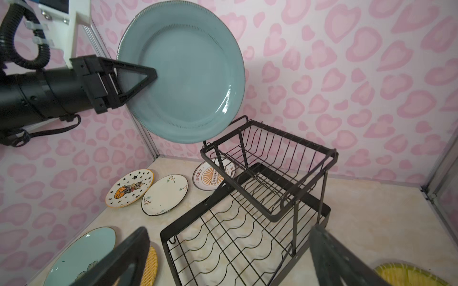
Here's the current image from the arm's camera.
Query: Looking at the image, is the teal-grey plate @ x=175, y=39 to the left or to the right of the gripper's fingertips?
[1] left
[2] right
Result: 1
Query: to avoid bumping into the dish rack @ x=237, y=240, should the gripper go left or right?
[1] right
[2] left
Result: 2
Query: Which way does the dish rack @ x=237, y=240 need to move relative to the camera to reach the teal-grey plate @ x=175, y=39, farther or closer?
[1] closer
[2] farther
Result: 1
